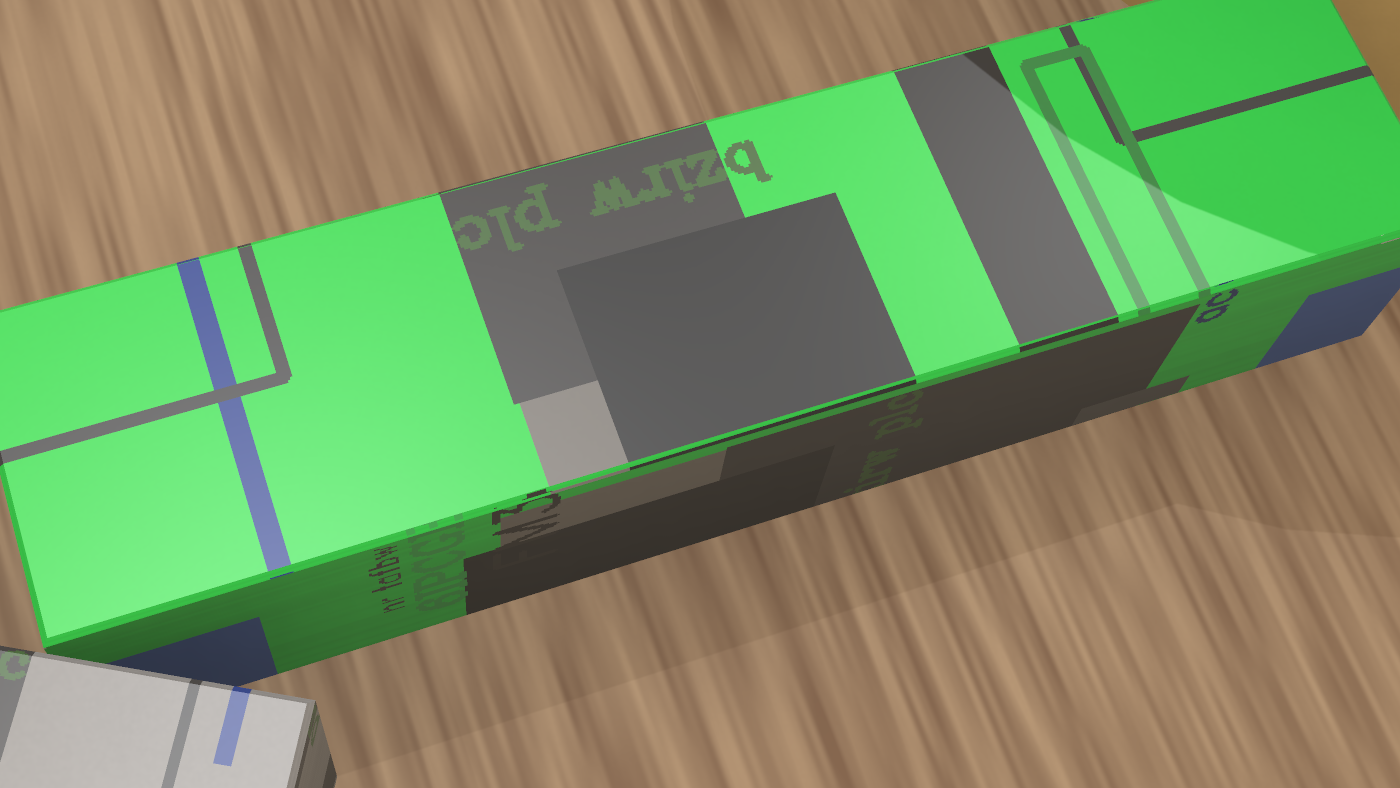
Which is more close to camera, pixel column 402, row 196 or pixel column 270, row 756? Answer in a sentence.
=> Pixel column 270, row 756 sits closer.
Compute the depth of pixel column 683, row 742 in camera coordinates. Tell me briefly.
=> 29.8 cm from the camera.
What's the camera's distance to pixel column 428, row 188? Tell me briefly.
=> Depth: 33.1 cm.
How far back from the lens is pixel column 1359, row 104? Answer in a sentence.
=> It's 30.6 cm away.
From this vantage point, how far off is pixel column 550, row 787? Answer in a sentence.
=> The depth is 29.4 cm.
How much is the distance from pixel column 550, row 787 to pixel column 270, row 756? Answer in a sentence.
=> The distance is about 5.1 cm.
